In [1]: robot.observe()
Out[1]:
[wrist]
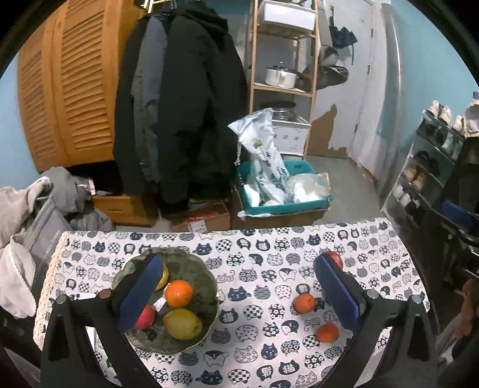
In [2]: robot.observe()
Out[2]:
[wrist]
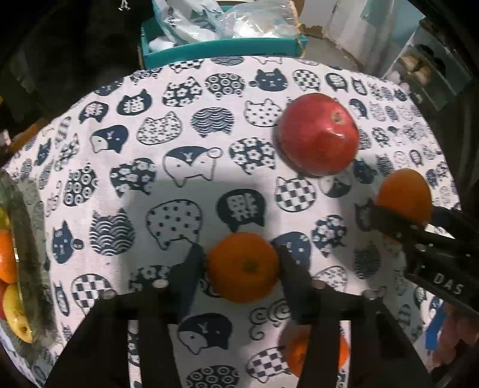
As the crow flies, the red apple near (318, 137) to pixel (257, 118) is 7.4 cm.
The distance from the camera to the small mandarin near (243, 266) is 9.0 cm.
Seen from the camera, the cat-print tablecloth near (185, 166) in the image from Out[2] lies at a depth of 13.9 cm.
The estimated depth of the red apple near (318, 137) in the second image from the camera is 11.4 cm.
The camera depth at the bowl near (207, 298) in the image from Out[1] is 34.4 cm.
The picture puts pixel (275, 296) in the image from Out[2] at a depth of 12.4 cm.
